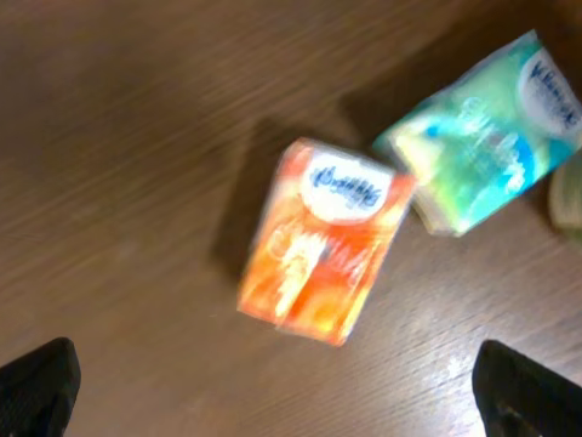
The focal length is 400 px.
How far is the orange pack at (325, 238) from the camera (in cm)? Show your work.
Real size ≈ 7.7 cm
Endpoints: (293, 332), (354, 155)
Size in pixels = √((354 - 293)² + (332 - 155)²) = 187 px
Distance from the camera = focal length × real size / size in pixels = 400 × 7.7 / 187 = 16.5 cm
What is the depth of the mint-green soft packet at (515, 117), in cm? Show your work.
Real size ≈ 7.1 cm
Endpoints: (419, 184), (567, 82)
Size in pixels = √((567 - 419)² + (184 - 82)²) = 180 px
Distance from the camera = focal length × real size / size in pixels = 400 × 7.1 / 180 = 15.8 cm
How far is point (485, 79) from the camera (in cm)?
15.7
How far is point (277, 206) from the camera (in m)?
0.160
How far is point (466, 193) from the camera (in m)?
0.158
